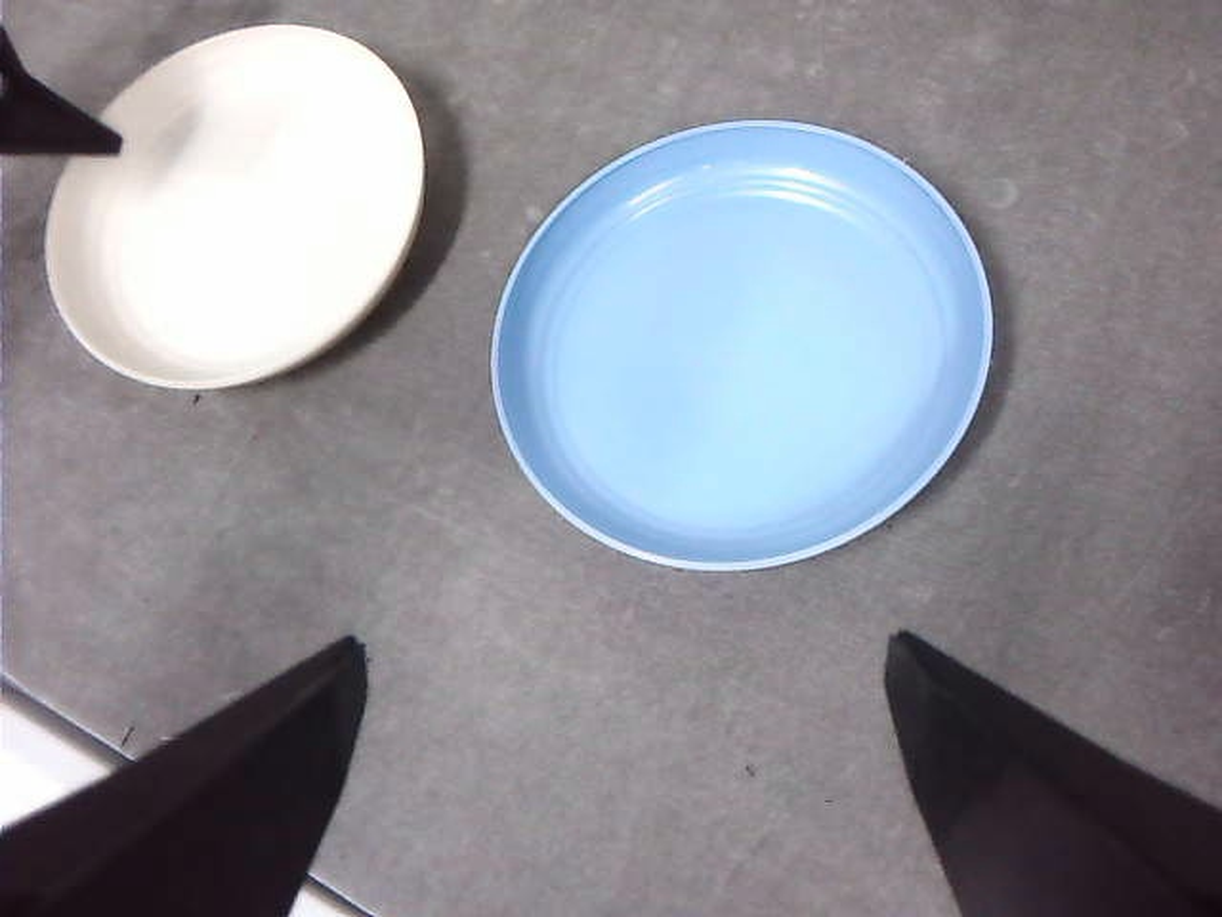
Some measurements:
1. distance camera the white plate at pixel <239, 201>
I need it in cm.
45.0 cm
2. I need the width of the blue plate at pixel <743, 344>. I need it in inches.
7.9 in
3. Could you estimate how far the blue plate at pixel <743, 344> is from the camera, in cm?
37.0 cm
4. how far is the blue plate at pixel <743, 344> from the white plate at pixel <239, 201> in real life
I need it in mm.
277 mm
